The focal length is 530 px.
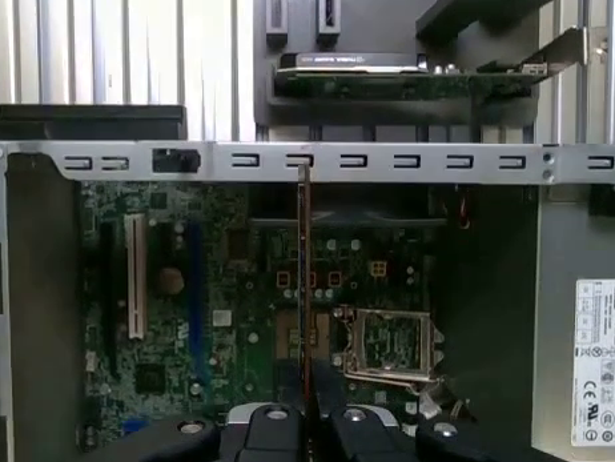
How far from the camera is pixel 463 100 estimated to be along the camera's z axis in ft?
1.27

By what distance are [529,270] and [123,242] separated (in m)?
0.26

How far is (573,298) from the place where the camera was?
24.7 cm

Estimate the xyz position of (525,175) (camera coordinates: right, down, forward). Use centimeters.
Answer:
(9.0, -2.3, 22.4)

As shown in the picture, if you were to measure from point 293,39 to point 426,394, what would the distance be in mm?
278

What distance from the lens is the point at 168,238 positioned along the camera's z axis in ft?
1.20

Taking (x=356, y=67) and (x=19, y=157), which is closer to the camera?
(x=19, y=157)

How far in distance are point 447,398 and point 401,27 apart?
0.899 ft

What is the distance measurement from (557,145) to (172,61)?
263mm

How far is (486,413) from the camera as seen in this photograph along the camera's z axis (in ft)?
0.99

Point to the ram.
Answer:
(304, 274)

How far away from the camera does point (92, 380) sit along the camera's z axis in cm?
37.4

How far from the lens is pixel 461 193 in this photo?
0.32 m

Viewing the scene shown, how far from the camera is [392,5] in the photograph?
374 millimetres

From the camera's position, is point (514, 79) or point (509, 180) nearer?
point (509, 180)

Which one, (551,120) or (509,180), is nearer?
(509,180)

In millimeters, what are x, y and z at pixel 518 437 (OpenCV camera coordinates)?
(102, 100, 266)

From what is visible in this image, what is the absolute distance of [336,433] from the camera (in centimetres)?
10.8
